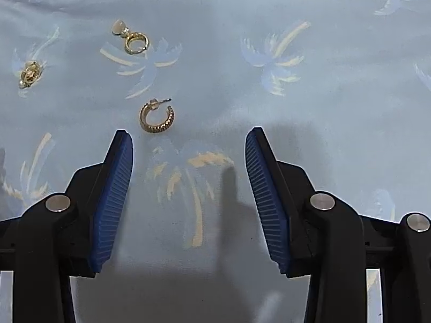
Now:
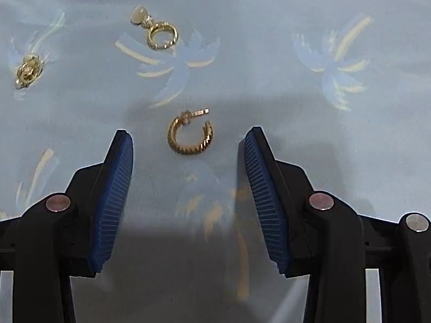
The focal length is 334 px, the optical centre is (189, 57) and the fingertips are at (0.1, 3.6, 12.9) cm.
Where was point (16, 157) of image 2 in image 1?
[22, 146]
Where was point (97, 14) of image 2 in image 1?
[85, 27]
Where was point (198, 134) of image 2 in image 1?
[162, 116]
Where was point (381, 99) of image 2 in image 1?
[313, 87]
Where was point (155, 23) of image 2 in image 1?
[131, 33]
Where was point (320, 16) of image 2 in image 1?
[266, 23]
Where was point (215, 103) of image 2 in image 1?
[176, 93]
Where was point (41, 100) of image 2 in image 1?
[41, 97]
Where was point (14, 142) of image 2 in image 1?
[19, 131]
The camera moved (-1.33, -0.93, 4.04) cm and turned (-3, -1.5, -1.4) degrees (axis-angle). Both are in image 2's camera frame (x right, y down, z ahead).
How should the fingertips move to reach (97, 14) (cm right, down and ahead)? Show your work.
In image 1: (85, 27)
Lens distortion: small
Without the rotation = (85, 27) rotated by (3, 1.5, 1.4) degrees = (95, 7)
Parallax in y = 7 - 14 = -7 px, too small to triangulate
Depth by eye ≈ 18.2 cm
Right of the camera ≈ -5.1 cm
Down from the camera ≈ -2.5 cm
Offset = (right, down, depth) - fingertips = (-5.1, -2.5, 18.2) - (0.1, 3.6, 12.9) = (-5.2, -6.1, 5.3) cm
Between the fingers? no
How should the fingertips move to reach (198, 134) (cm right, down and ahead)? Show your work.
In image 1: (162, 116)
Lens distortion: small
Without the rotation = (162, 116) rotated by (3, 1.5, 1.4) degrees = (170, 97)
Parallax in y = 97 - 134 = -37 px
Pixels from centre = 97 - 57 = 40 px
Depth = (focal length × move down - pixels from centre × move ahead) / parallax = (334 × (-0.93) - 40 × 4.04) / (-37) = (-310.62 - 161.6) / (-37) = -472.22 / (-37) = 12.8 cm
Right of the camera = (x - centre x) × depth / focal length = (198 - 189) × 12.8 / 334 = 0.3 cm
Down from the camera = (y - centre y) × depth / focal length = (134 - 57) × 12.8 / 334 = 3.0 cm
Offset = (right, down, depth) - fingertips = (0.3, 3.0, 12.8) - (0.1, 3.6, 12.9) = (0.2, -0.6, -0.1) cm
Between the fingers? yes
